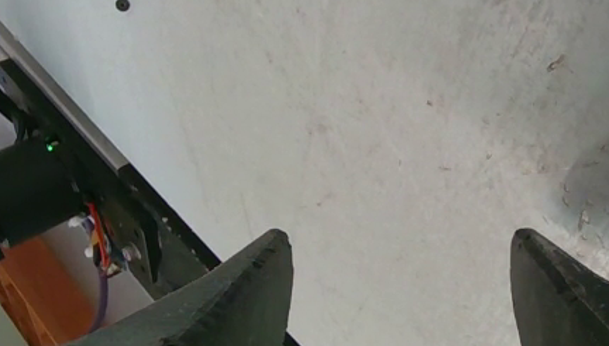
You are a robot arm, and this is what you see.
more distant: point x=525, y=242 or point x=99, y=153:
point x=99, y=153
more distant: point x=426, y=110 or point x=233, y=177:
point x=233, y=177
more distant: point x=176, y=206 or point x=160, y=253:
point x=160, y=253
Euclidean distance point x=426, y=110 to point x=160, y=253:
11.4 in
point x=388, y=0 z distance from camera:
6.2 in
